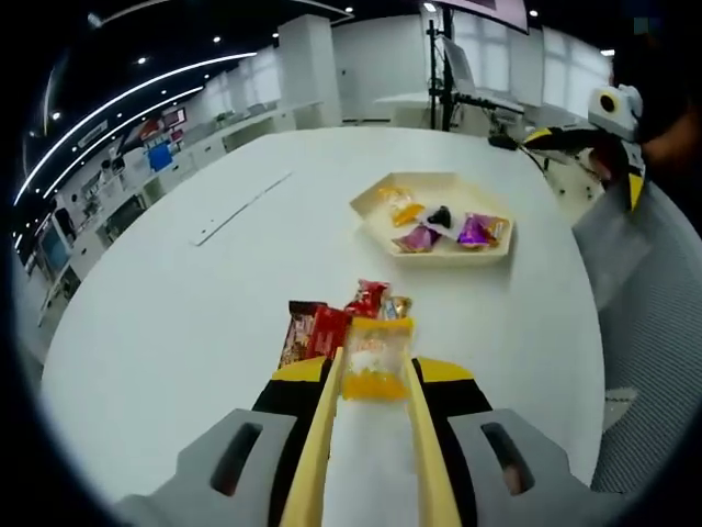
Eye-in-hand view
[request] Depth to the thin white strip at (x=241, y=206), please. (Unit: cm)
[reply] Around 39.7 cm.
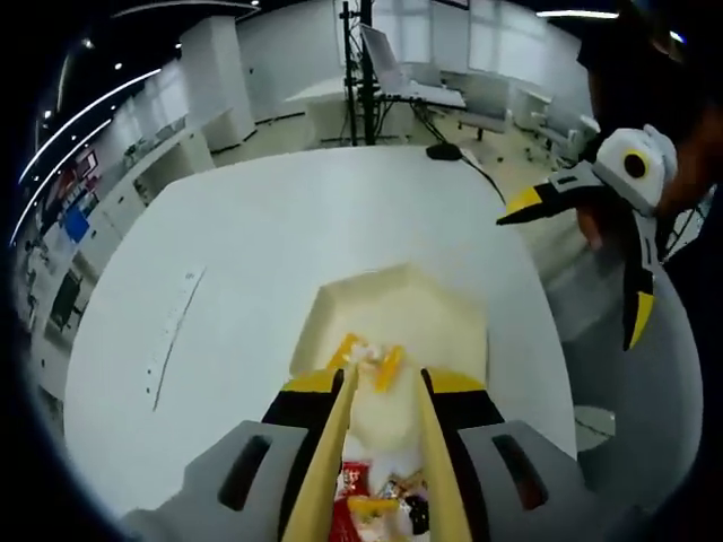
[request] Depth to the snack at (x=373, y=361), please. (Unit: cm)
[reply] Around 23.7 cm.
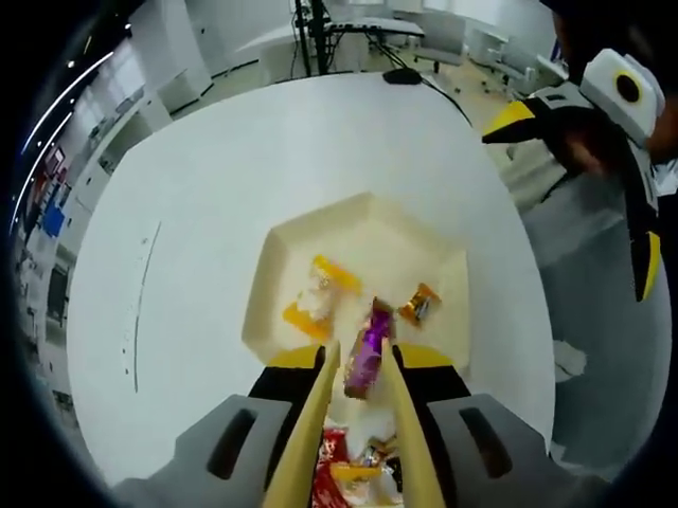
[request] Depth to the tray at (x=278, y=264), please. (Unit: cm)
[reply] Around 22.1 cm.
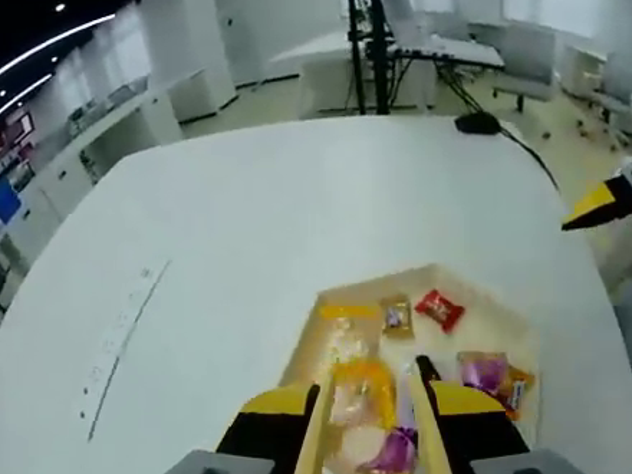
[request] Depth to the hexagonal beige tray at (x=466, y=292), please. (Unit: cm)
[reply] Around 24.8 cm.
